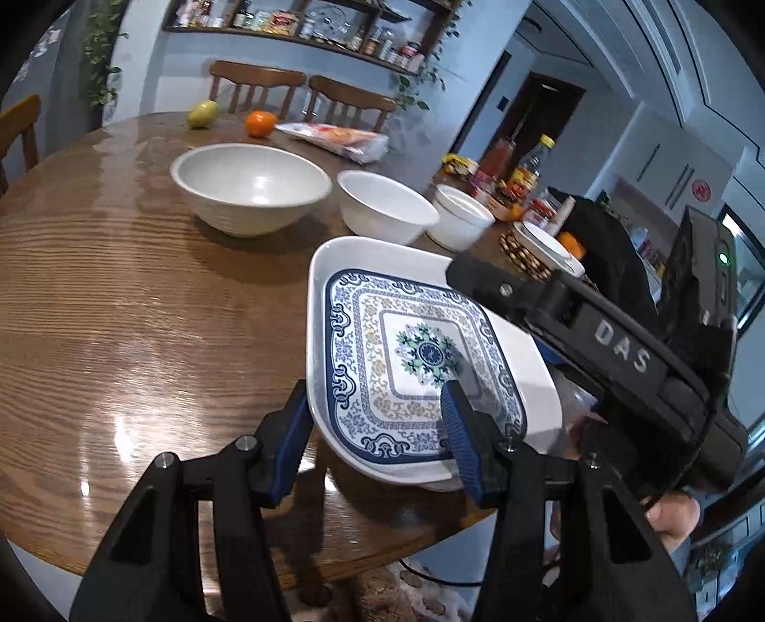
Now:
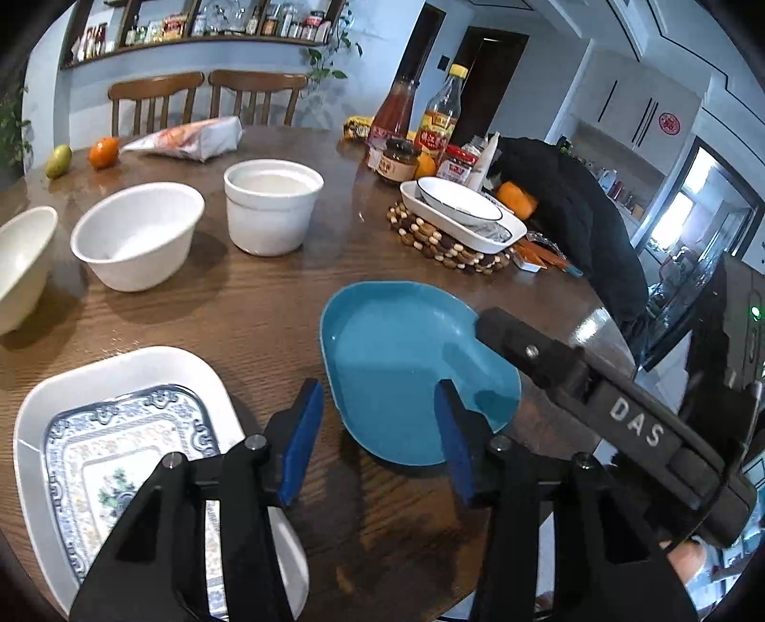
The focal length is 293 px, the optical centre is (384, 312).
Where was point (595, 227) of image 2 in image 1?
[625, 276]
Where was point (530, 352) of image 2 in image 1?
moved
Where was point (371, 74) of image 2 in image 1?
[447, 109]
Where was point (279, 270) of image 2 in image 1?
hidden
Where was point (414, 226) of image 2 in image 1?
[521, 253]
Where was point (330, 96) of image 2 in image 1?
[408, 123]
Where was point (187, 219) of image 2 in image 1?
[414, 211]
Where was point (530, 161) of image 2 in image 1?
[585, 219]
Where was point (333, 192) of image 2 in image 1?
hidden
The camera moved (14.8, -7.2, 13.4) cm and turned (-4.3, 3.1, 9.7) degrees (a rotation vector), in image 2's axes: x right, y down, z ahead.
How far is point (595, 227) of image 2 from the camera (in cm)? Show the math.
Same point in image 1: (625, 276)
Lens distortion: too large to triangulate
Depth by eye ≈ 50.0 cm
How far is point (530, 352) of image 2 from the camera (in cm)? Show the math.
Same point in image 1: it moved, so can't triangulate
Depth by eye ≈ 10.2 cm
